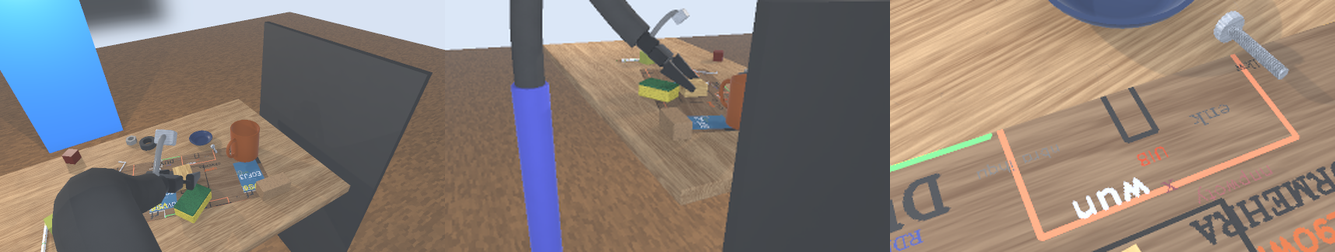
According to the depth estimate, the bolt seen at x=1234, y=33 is 25 centimeters from the camera.
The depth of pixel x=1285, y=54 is 25 centimeters.
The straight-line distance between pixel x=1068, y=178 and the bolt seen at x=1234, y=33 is 10 centimeters.
